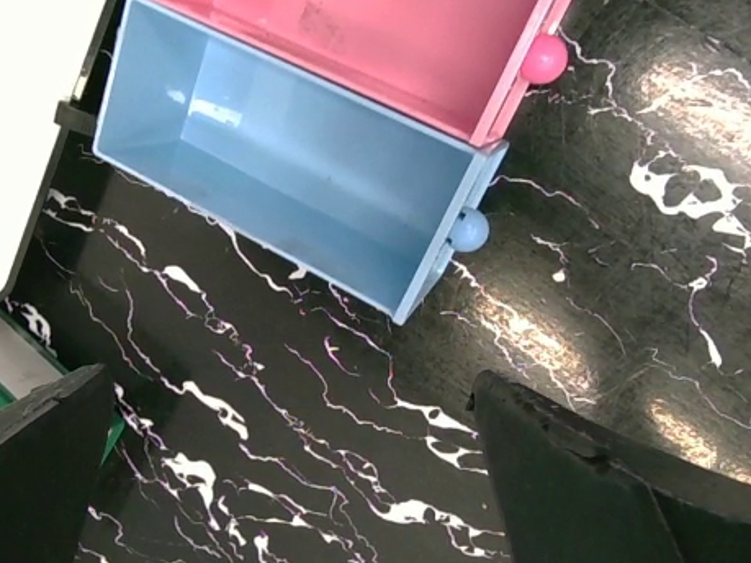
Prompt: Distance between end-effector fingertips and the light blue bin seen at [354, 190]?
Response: 7.6 in.

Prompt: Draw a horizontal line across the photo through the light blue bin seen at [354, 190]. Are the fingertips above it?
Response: No.

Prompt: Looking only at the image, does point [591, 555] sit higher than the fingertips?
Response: No.

